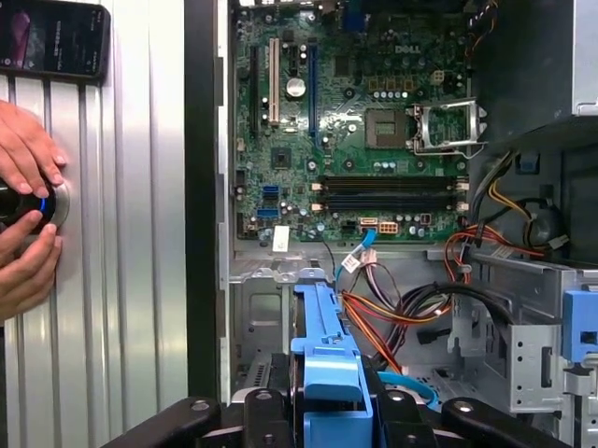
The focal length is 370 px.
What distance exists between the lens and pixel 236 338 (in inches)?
16.11

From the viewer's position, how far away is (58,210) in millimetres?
404

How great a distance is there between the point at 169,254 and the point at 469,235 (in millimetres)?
318

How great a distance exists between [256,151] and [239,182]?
38 mm

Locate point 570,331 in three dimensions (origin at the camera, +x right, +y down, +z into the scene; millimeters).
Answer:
(178, 68, 240)

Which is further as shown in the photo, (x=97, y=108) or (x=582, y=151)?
(x=97, y=108)

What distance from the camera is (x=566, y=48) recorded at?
0.253 m

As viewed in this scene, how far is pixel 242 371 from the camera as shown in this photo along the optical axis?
39.5cm

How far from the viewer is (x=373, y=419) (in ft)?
0.348

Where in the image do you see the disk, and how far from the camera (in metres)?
(326,341), 0.143 metres

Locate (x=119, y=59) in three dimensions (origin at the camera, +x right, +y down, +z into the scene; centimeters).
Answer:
(-20.0, -18.9, 40.6)

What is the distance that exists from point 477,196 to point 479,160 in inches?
1.81

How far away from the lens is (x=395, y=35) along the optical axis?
0.386 metres

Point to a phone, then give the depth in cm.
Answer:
[51, 36], 39.7 cm

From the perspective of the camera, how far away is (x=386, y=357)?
1.099 ft

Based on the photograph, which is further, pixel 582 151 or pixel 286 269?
pixel 582 151

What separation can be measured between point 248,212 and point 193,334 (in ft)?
0.580

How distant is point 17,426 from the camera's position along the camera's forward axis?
1.377ft

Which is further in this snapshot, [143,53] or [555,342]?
[143,53]
